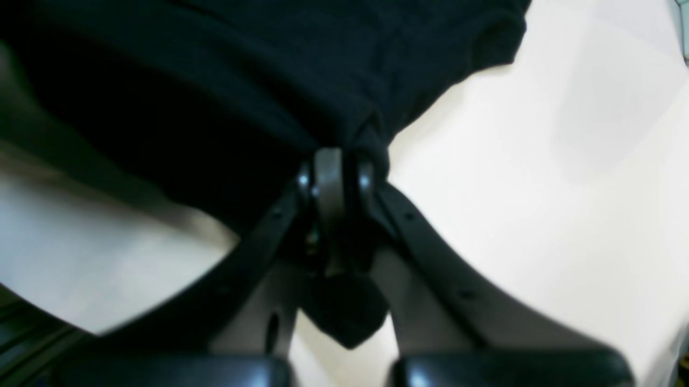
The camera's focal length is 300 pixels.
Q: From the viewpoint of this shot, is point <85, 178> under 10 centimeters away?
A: No
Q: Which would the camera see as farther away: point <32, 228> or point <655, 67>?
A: Point <655, 67>
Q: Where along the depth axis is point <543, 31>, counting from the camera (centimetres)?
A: 25.1 centimeters
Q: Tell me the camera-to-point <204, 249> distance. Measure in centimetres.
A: 17.3 centimeters
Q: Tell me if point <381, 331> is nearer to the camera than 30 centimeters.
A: Yes
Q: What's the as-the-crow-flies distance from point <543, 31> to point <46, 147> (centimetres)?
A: 36.2 centimeters
